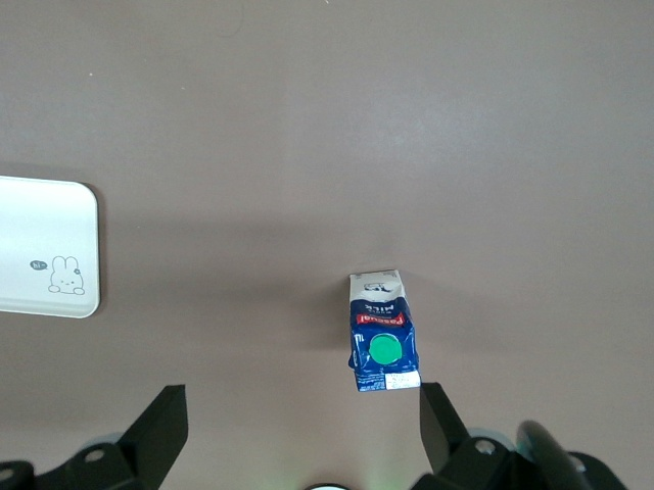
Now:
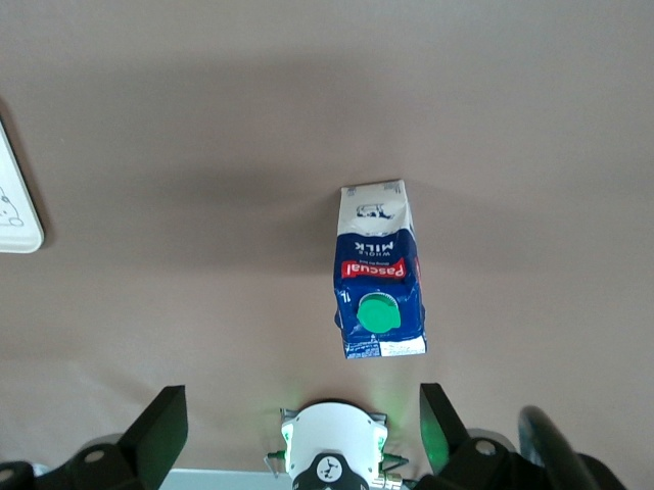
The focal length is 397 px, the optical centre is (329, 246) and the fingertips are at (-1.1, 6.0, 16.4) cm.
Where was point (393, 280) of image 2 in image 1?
[396, 326]
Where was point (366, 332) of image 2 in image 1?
[375, 365]
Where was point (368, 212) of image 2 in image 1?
[373, 288]
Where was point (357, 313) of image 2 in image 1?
[369, 349]
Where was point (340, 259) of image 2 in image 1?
[355, 313]
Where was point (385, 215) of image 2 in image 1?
[386, 290]
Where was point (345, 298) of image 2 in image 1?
[360, 338]
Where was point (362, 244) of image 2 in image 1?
[370, 306]
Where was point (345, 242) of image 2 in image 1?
[357, 304]
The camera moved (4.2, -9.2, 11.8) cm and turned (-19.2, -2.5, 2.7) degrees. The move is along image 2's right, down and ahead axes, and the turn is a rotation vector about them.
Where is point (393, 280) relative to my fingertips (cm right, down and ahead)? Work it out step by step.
Same point in image 1: (396, 326)
Lens distortion: small
Corrected for the turn = (396, 326) rotated by (19.2, 2.5, -2.7) degrees = (414, 188)
Parallax in y = 188 - 280 = -92 px
Pixels from centre = 188 - 246 = -58 px
Depth = (focal length * move down - pixels from centre * move ahead) / parallax = (397 * (-9.2) - (-58) * 11.8) / (-92) = (-3652.4 - (-684.4)) / (-92) = -2968 / (-92) = 32.3 cm
Right of the camera = (x - centre x) * depth / focal length = (393 - 329) * 32.3 / 397 = 5.2 cm
Down from the camera = (y - centre y) * depth / focal length = (280 - 246) * 32.3 / 397 = 2.8 cm
From the fingertips = (right, down, depth) - fingertips = (5.2, 2.8, 32.3) - (-1.1, 6.0, 16.4) = (6.3, -3.2, 15.9) cm
Between the fingers? no
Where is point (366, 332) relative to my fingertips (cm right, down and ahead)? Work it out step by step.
Same point in image 1: (375, 365)
Lens distortion: small
Corrected for the turn = (375, 365) rotated by (19.2, 2.5, -2.7) degrees = (393, 226)
Parallax in y = 226 - 332 = -106 px
Pixels from centre = 226 - 246 = -20 px
Depth = (focal length * move down - pixels from centre * move ahead) / parallax = (397 * (-9.2) - (-20) * 11.8) / (-106) = (-3652.4 - (-236)) / (-106) = -3416.4 / (-106) = 32.2 cm
Right of the camera = (x - centre x) * depth / focal length = (366 - 329) * 32.2 / 397 = 3.0 cm
Down from the camera = (y - centre y) * depth / focal length = (332 - 246) * 32.2 / 397 = 7.0 cm
From the fingertips = (right, down, depth) - fingertips = (3.0, 7.0, 32.2) - (-1.1, 6.0, 16.4) = (4.1, 1.0, 15.8) cm
Between the fingers? no
